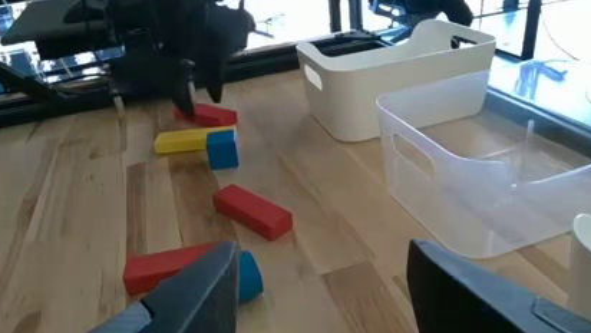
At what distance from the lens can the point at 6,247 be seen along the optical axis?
0.389m

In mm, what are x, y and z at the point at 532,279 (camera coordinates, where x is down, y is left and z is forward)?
(73, -153, 302)

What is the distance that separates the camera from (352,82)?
0.462 m

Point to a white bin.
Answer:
(392, 78)

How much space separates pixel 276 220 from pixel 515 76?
0.338 meters

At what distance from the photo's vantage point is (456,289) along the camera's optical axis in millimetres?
81

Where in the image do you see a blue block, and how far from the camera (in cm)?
[223,148], 47.0 cm

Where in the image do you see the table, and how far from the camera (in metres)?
(32,207), 0.447 metres

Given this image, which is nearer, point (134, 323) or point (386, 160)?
point (134, 323)

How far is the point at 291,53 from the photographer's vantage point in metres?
0.774

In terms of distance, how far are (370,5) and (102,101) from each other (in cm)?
224.1

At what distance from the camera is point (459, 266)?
89 mm

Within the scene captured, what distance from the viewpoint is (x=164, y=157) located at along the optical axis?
1.697 ft

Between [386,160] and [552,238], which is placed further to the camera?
[386,160]

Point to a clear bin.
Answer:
(534, 165)

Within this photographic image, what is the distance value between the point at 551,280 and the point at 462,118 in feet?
0.865

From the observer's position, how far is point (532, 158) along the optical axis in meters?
0.435

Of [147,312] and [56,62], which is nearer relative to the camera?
[147,312]

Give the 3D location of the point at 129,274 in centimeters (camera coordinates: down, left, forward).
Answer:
(7.6, 11.7, 32.1)

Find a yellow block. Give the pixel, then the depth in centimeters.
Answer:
(181, 142), 51.4 centimeters

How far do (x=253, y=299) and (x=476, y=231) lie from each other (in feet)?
0.516

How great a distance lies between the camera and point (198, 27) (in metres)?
0.477
